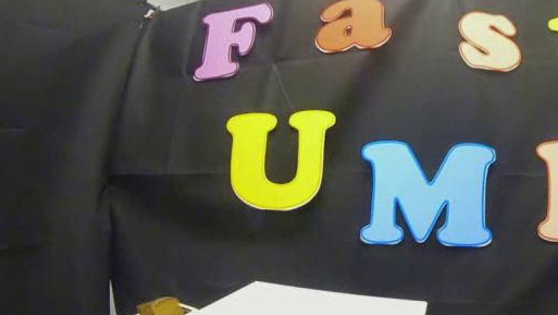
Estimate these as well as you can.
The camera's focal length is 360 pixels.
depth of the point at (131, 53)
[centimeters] 128.4 centimeters
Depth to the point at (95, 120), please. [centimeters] 118.3 centimeters
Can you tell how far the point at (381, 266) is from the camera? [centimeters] 83.4 centimeters
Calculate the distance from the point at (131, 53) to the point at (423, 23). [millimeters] 1076 millimeters
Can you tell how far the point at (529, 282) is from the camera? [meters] 0.651 meters
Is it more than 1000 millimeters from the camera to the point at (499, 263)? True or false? false
